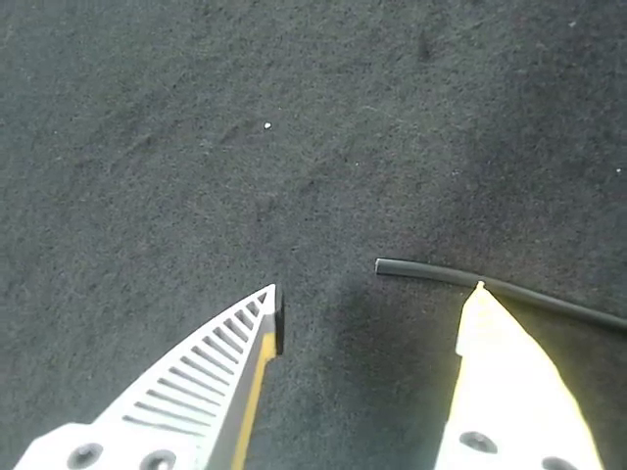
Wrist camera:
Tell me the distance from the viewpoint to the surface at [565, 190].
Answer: 16.1 centimeters.
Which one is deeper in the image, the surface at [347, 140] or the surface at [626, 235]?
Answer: The surface at [347, 140].
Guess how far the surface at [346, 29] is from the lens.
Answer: 20.6 centimeters.
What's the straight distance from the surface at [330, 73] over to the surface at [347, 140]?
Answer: 3.5 centimeters.
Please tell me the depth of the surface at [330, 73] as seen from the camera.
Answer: 20.4 centimeters.
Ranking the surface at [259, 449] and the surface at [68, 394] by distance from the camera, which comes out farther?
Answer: The surface at [68, 394].
